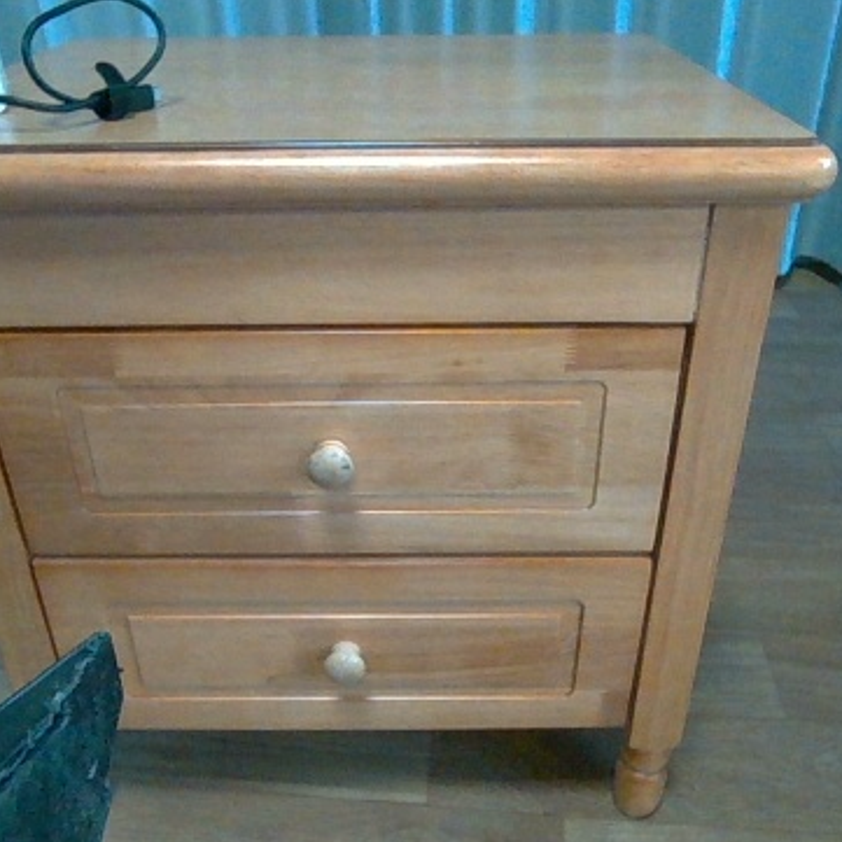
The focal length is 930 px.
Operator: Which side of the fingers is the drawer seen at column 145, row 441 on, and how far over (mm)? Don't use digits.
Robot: left by one hundred fifty-four millimetres
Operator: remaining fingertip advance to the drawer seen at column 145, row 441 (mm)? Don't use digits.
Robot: three hundred sixty-four millimetres
